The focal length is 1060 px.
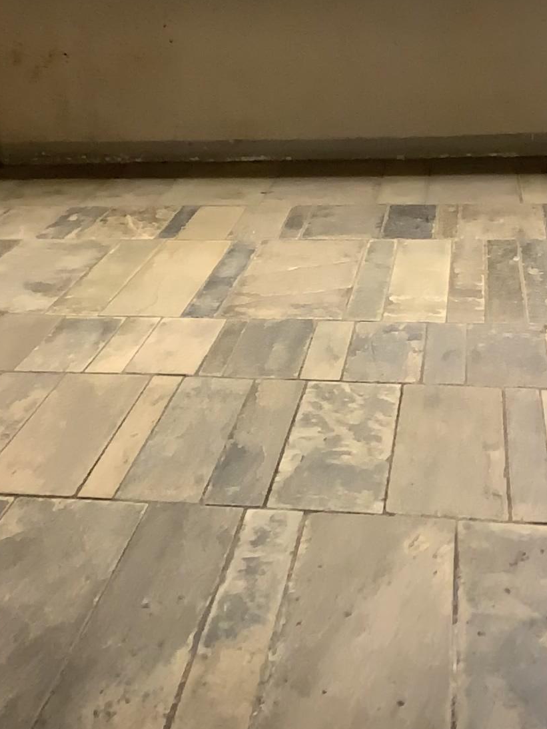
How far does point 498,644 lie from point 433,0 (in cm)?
260

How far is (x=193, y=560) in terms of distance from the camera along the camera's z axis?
5.04 ft

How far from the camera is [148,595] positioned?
1468 mm

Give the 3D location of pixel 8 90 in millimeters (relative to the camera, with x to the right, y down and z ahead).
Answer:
(-972, -1002, 3802)

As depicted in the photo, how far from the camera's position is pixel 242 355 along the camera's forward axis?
7.17ft

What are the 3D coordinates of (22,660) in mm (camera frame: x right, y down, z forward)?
(-312, 365, 1361)

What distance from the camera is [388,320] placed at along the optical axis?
2.32 m

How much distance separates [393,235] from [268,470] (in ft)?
4.19

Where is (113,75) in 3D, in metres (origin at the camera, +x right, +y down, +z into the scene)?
(-0.57, -1.03, 3.72)

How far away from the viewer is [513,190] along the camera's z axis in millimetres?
3269

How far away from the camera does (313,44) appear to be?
11.7 ft

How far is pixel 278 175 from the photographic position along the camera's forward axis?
11.9ft

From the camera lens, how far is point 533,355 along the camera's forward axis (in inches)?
83.7

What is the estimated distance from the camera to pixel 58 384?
6.89 ft

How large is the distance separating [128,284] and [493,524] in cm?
129

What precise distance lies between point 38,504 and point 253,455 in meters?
0.36
